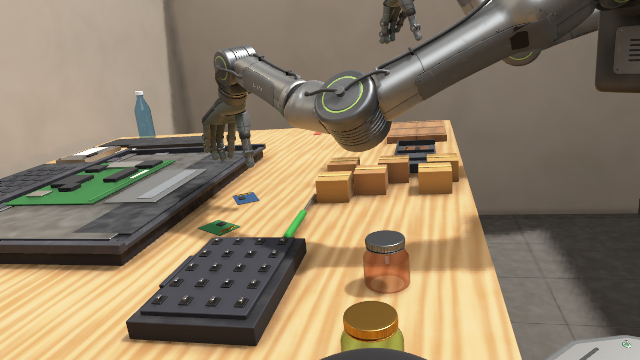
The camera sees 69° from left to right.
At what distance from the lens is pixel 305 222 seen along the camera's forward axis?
974 mm

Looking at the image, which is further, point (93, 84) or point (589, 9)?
point (93, 84)

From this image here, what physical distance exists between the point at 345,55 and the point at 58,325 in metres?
2.34

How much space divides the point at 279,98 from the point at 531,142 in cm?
226.0

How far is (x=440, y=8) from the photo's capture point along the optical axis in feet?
8.43

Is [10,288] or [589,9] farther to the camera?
[10,288]

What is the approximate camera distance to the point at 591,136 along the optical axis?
2.60 m

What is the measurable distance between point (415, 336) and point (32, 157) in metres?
1.83

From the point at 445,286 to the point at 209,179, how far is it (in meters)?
0.75

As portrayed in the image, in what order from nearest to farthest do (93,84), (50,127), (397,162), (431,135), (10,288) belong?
(10,288) → (397,162) → (431,135) → (50,127) → (93,84)

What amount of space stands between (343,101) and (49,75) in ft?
5.69

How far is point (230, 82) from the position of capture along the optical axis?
37.12 inches

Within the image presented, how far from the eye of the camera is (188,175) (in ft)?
4.17

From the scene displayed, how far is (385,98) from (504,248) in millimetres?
1945

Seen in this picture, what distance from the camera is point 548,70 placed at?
2.55m

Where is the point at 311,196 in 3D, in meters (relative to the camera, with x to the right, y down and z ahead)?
(-0.021, 0.040, 1.137)

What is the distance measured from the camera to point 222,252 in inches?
30.65

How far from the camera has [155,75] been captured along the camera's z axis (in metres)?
2.73

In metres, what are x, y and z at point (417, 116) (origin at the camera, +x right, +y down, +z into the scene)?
(0.577, -0.376, 2.765)

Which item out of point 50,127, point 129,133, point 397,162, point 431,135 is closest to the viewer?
point 397,162

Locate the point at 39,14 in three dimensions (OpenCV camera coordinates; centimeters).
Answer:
(-115.1, -67.9, 191.6)

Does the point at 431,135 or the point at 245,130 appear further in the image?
the point at 431,135

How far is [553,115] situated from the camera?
102.72 inches
